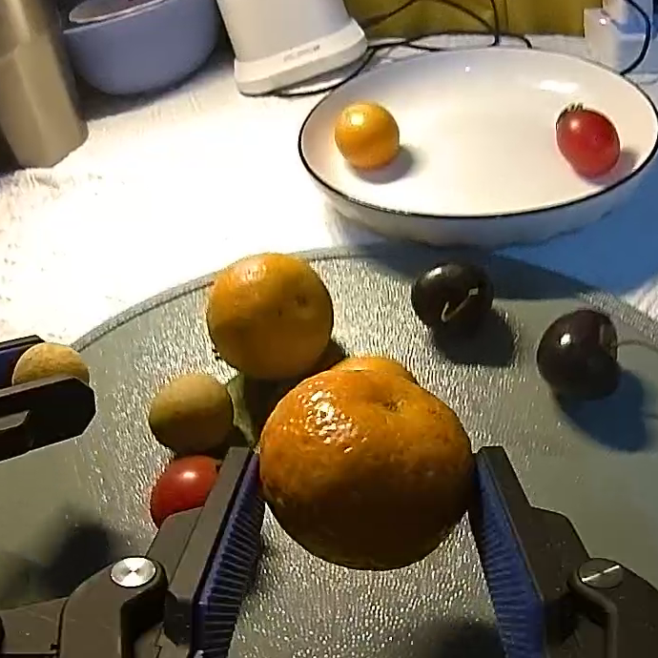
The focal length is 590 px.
A grasp on the small orange fruit at x=364, y=456 requires a jaw opening of about 4.2 cm.
The picture puts the red tomato at x=587, y=137 at a depth of 24.6 cm.
Of the white bowl at x=481, y=172 and the small orange fruit at x=364, y=456, nearest the camera position is the small orange fruit.
Measured in 3D, the distance from the red tomato at x=587, y=137 to the small orange fruit at x=364, y=456 is 20.4 cm.
